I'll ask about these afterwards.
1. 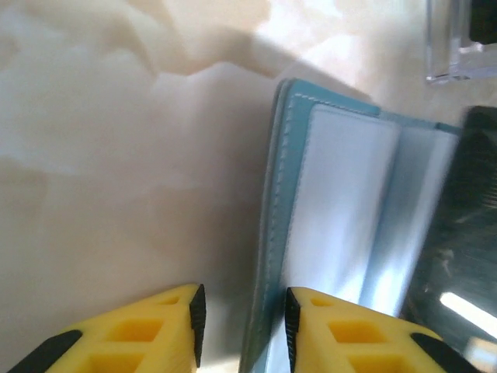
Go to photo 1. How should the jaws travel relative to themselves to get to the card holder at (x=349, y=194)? right 0.037 m, up 0.023 m, forward 0.028 m
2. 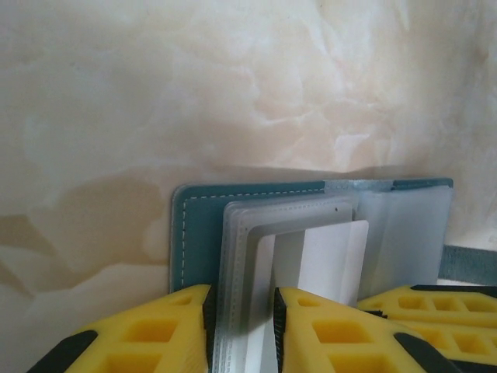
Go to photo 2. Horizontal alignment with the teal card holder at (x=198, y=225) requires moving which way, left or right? left
